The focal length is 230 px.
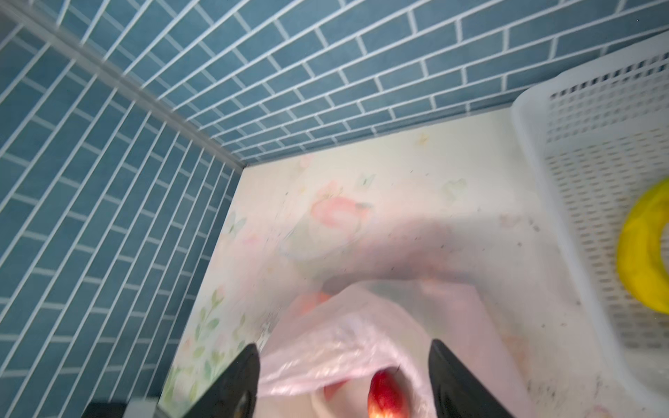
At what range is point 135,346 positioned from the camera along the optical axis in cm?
64.6

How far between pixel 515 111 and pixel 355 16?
284 mm

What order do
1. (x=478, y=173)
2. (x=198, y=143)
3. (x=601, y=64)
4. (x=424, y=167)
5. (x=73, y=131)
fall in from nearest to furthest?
(x=601, y=64) < (x=478, y=173) < (x=424, y=167) < (x=73, y=131) < (x=198, y=143)

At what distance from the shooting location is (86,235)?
0.574 metres

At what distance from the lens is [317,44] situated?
443 mm

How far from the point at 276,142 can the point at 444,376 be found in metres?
0.750

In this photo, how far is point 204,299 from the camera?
2.278 feet

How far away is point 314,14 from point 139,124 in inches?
23.12

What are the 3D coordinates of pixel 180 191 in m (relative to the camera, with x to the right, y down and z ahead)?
(-0.497, -0.068, 0.749)

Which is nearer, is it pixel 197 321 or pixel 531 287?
pixel 531 287

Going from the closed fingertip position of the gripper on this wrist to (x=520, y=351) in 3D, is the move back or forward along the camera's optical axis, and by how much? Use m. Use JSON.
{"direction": "forward", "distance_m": 0.215}

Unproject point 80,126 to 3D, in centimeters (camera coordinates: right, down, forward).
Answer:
(-61.9, -20.0, 56.8)

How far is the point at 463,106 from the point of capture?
49.4 centimetres

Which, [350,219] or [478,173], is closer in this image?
[478,173]

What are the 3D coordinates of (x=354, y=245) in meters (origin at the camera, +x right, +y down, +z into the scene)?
(0.040, 0.062, 0.504)

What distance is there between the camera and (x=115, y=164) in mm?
621

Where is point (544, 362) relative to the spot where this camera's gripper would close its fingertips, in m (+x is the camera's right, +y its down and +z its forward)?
(0.262, 0.122, 0.200)

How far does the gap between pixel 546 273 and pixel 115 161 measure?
94.8cm

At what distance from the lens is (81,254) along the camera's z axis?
56.5 centimetres

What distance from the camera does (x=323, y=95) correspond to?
0.545 meters

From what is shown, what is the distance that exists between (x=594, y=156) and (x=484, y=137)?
0.152 meters

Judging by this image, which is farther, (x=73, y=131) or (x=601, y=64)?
(x=73, y=131)

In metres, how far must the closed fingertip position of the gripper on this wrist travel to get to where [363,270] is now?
0.383

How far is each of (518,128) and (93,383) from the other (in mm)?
1013

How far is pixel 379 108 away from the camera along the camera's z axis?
1.786 ft

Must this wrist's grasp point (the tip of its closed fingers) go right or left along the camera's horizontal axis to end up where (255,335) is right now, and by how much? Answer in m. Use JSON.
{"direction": "left", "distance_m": 0.187}

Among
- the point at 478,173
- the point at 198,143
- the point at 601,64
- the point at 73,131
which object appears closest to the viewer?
the point at 601,64
